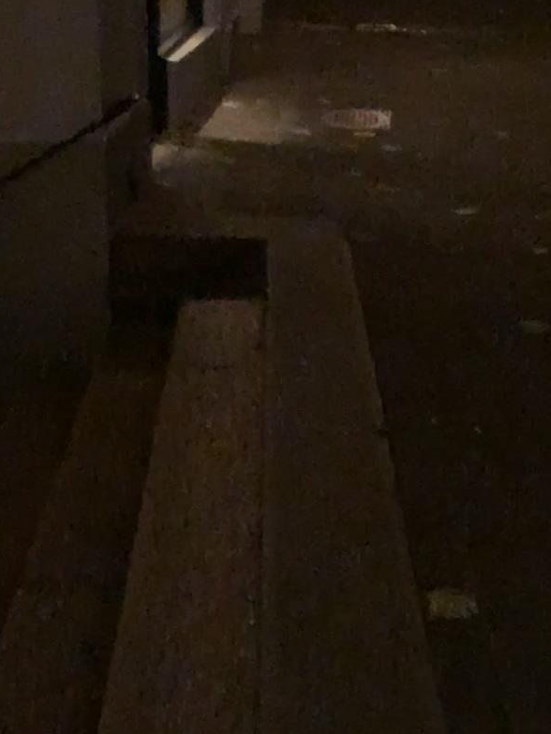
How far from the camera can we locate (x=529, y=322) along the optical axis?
441 cm

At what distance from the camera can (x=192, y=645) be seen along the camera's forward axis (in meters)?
2.98

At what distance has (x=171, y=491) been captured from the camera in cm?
379

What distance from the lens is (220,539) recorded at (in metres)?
3.39

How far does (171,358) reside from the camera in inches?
193

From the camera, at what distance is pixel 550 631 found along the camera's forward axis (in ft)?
8.92

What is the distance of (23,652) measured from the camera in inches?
128

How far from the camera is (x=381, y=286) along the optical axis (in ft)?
15.5
